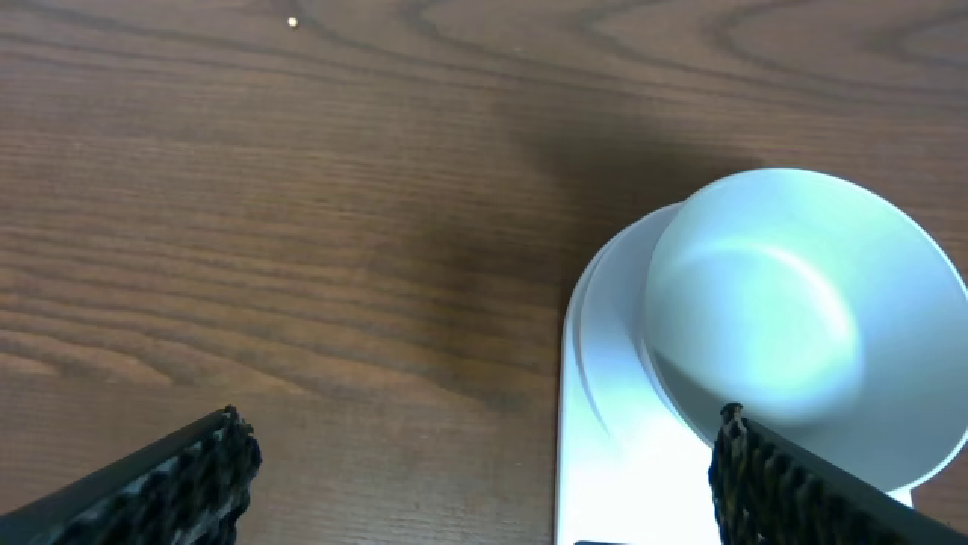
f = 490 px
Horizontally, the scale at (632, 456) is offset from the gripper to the right.
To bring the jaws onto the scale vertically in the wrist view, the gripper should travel 0.092 metres down.
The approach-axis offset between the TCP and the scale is 0.084 metres.
